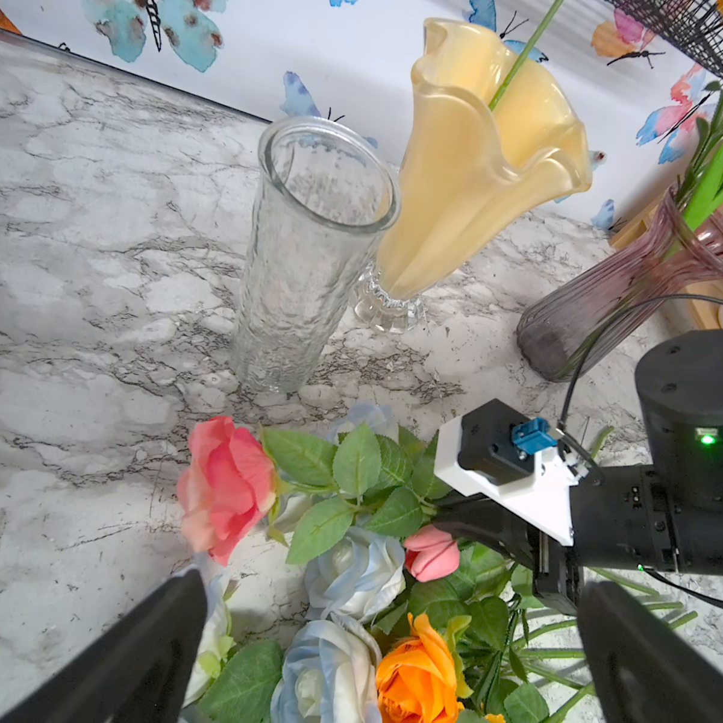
To bring the purple vase within the gripper's grasp, should the gripper travel toward the camera image's right side?
=> yes
Which would be the incorrect pick if the instruction was 'take the one on the right in this view', the purple vase or the pink rose at (435, 555)?
=> the pink rose
If the items were listed from top to bottom as they appear in the image, would the purple vase come after the pink rose at (435, 555)?
=> no
With two side-by-side cameras at this spot, which would have the bigger pixel offset between views: the purple vase or the orange bloom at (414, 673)?
=> the orange bloom
